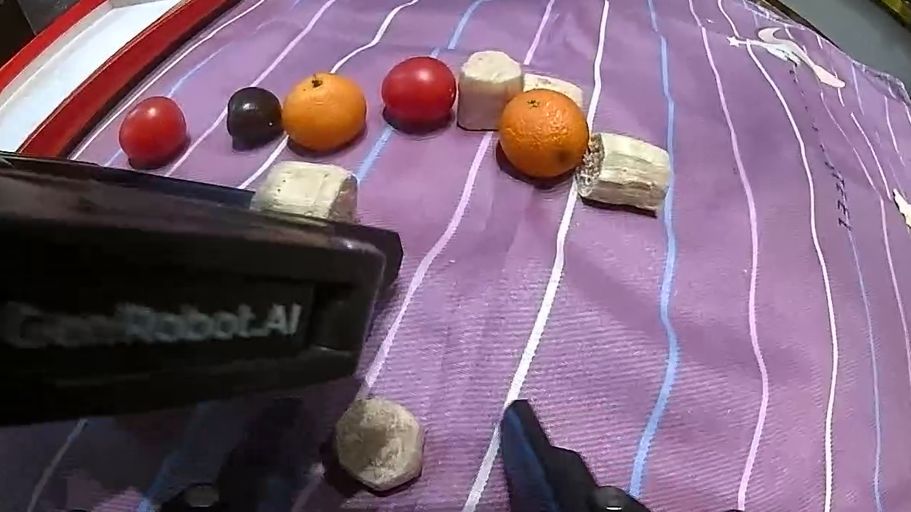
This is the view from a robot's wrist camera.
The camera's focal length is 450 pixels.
Width of the beige chunk seen at (378, 435) please. A rough figure will do. Write numbers in words.
Two centimetres.
which one closer to camera, the fruit seen at (542, 126) or the beige chunk seen at (378, 435)?
The beige chunk.
Estimate how far from the lens the purple cloth is. A rough figure will do. Write numbers in words.
Thirteen centimetres.
